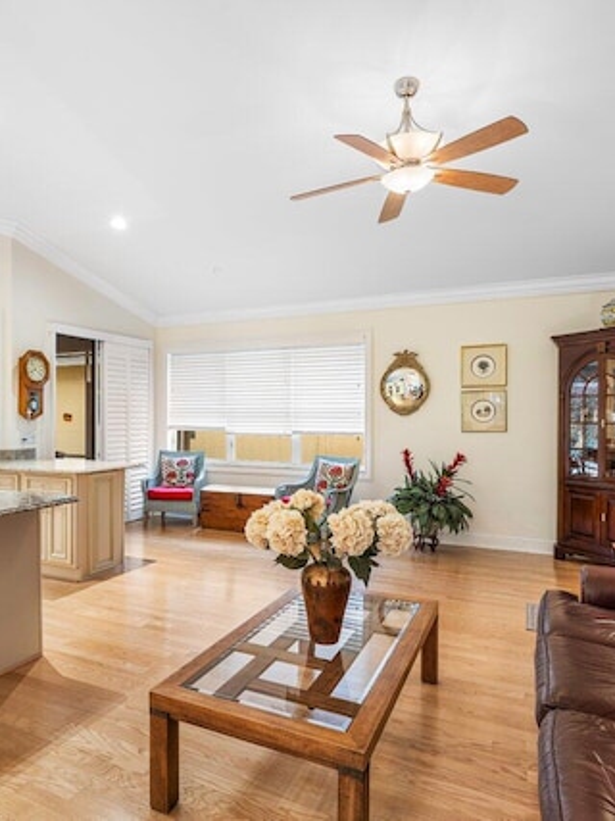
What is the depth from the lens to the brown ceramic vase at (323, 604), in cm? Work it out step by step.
Edge pixels: (326, 563), (326, 646)
Actual size across the line of sight ≈ 32.9 cm
Size in pixels = 646 - 563 = 83 px
Focal length ≈ 560 px
Depth = focal length × actual size / size in pixels = 560 × 32.9 / 83 = 222.0 cm
